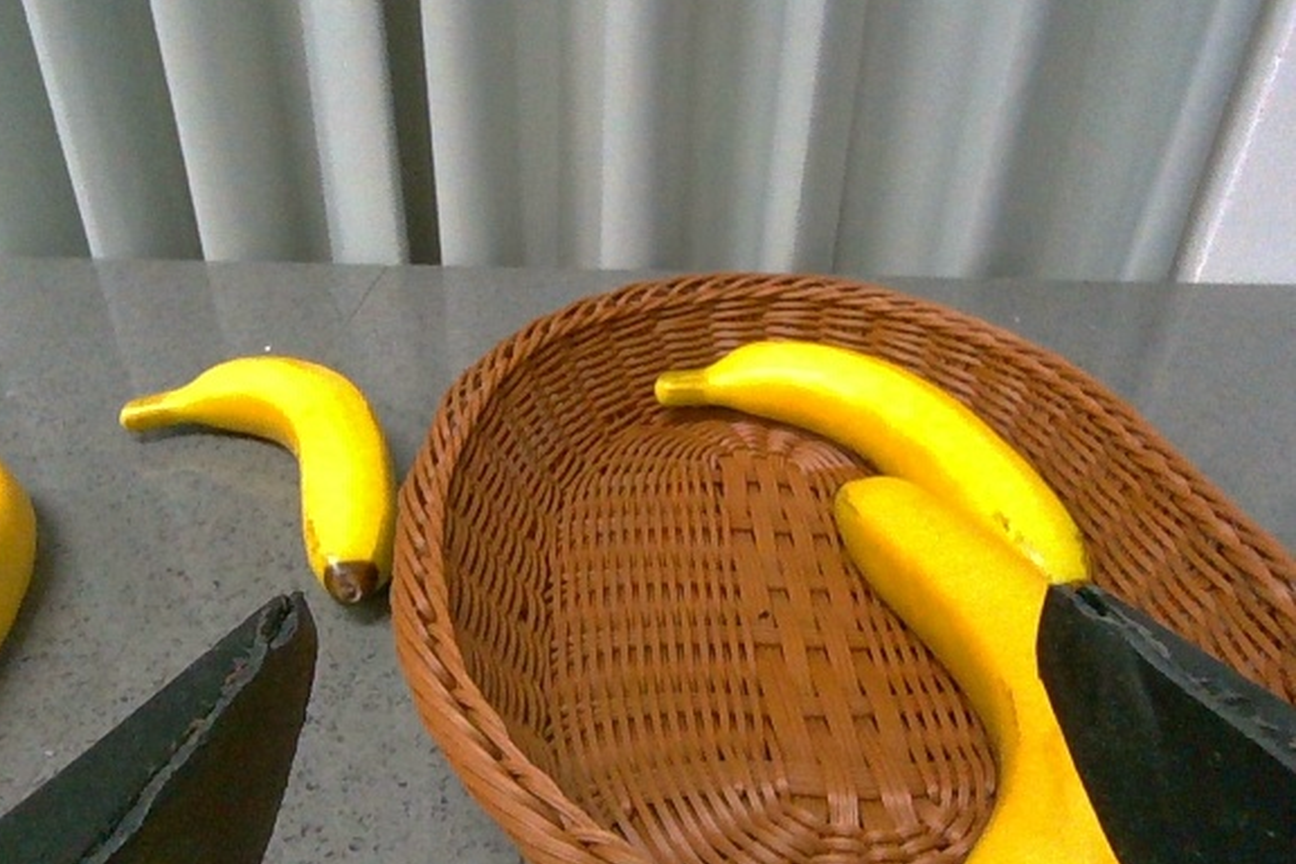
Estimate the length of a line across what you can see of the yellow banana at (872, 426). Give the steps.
Real span ≈ 15.7 cm
Endpoints: (721, 358), (1068, 514)
Apparent span = sqrt((1068 - 721)^2 + (514 - 358)^2) = 380 px
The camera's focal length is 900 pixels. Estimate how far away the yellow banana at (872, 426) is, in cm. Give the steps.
Depth = focal length * real span / apparent span = 900 * 15.7 / 380 = 37.2 cm
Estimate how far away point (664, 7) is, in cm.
56.0
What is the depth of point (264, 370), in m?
0.414
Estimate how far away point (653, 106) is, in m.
0.591
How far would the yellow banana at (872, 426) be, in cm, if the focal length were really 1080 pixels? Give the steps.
Depth = focal length * real span / apparent span = 1080 * 15.7 / 380 = 44.6 cm
